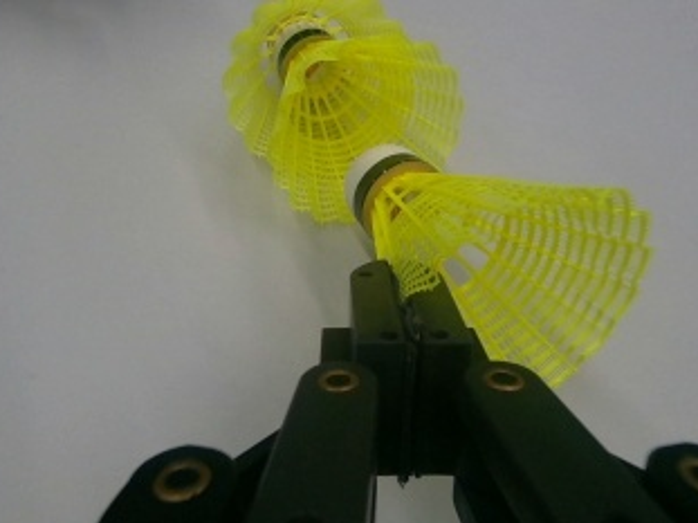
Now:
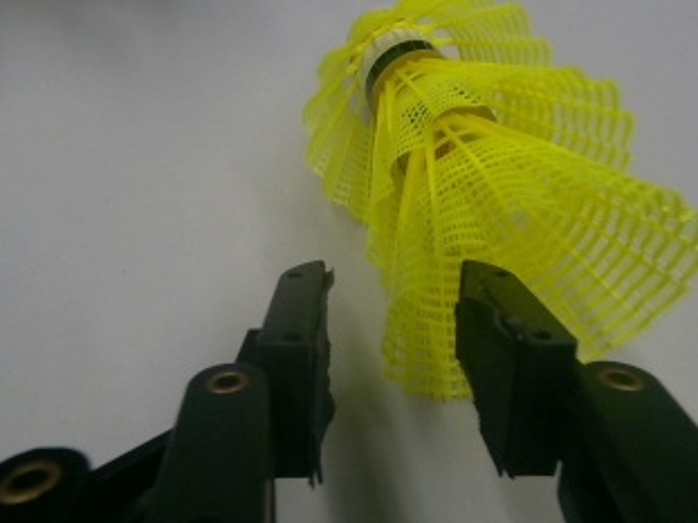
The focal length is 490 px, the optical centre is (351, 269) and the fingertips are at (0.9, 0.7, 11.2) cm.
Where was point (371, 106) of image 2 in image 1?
[282, 81]
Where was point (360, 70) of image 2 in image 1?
[273, 54]
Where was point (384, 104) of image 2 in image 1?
[290, 77]
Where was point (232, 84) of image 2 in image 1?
[171, 65]
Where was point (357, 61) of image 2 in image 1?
[272, 47]
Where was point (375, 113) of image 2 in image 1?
[283, 84]
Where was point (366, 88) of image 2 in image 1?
[278, 67]
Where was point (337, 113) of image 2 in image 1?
[255, 86]
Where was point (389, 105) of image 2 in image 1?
[293, 78]
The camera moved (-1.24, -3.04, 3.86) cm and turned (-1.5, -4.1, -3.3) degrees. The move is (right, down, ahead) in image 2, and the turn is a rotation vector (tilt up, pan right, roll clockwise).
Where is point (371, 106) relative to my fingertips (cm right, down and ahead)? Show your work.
Match in image 1: (282, 81)
Lens distortion: small
With the camera's turn undone = (282, 81) rotated by (1.5, 4.1, 3.3) degrees = (328, 65)
Shift in x = 328 − 371 = -43 px
Pixels from centre = 328 − 351 = -23 px
Depth = (focal length × move right − pixels from centre × move ahead) / shift = (490 × (-1.24) − (-23) × 3.86) / (-43) = (-607.6 − (-88.78)) / (-43) = -518.82 / (-43) = 12.1 cm
Right of the camera = (x − centre x) × depth / focal length = (371 − 351) × 12.1 / 490 = 0.5 cm
Down from the camera = (y − centre y) × depth / focal length = (106 − 269) × 12.1 / 490 = -4.0 cm
Offset = (right, down, depth) − fingertips = (0.5, -4.0, 12.1) − (0.9, 0.7, 11.2) = (-0.4, -4.7, 0.9) cm
Would closing now pinch that exact spot? no
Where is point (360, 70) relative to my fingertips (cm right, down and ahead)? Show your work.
Match in image 1: (273, 54)
Lens distortion: small
With the camera's turn undone = (273, 54) rotated by (1.5, 4.1, 3.3) degrees = (321, 37)
Shift in x = 321 − 360 = -39 px
Pixels from centre = 321 − 351 = -30 px
Depth = (focal length × move right − pixels from centre × move ahead) / shift = (490 × (-1.24) − (-30) × 3.86) / (-39) = (-607.6 − (-115.8)) / (-39) = -491.8 / (-39) = 12.6 cm
Right of the camera = (x − centre x) × depth / focal length = (360 − 351) × 12.6 / 490 = 0.2 cm
Down from the camera = (y − centre y) × depth / focal length = (70 − 269) × 12.6 / 490 = -5.1 cm
Offset = (right, down, depth) − fingertips = (0.2, -5.1, 12.6) − (0.9, 0.7, 11.2) = (-0.7, -5.8, 1.4) cm
Would closing now pinch that exact spot? no
